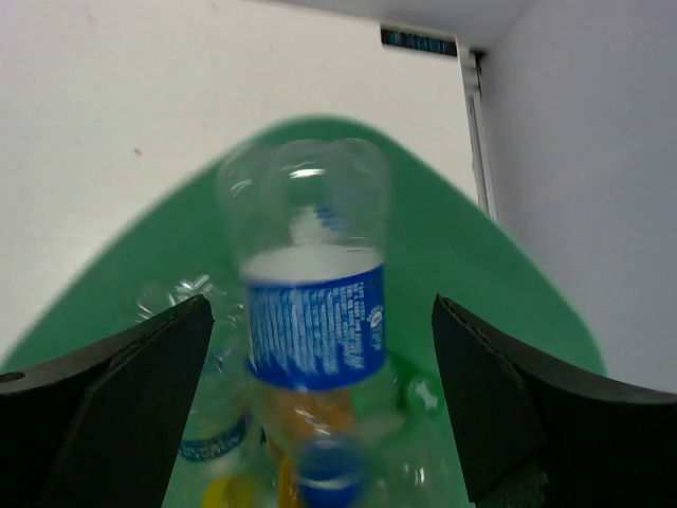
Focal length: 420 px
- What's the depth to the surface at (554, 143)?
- Seen from the camera, the surface at (554, 143) lies at a depth of 473 millimeters.
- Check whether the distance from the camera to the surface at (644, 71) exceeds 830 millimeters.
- Nope
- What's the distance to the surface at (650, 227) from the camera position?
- The camera's distance to the surface at (650, 227) comes out to 363 millimeters.
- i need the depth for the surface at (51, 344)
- In this image, the depth of the surface at (51, 344) is roughly 143 millimeters.
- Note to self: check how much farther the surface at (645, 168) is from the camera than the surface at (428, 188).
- Along the optical axis, the surface at (645, 168) is offset behind the surface at (428, 188) by 174 millimeters.
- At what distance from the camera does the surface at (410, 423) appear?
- The estimated depth of the surface at (410, 423) from the camera is 262 millimeters.
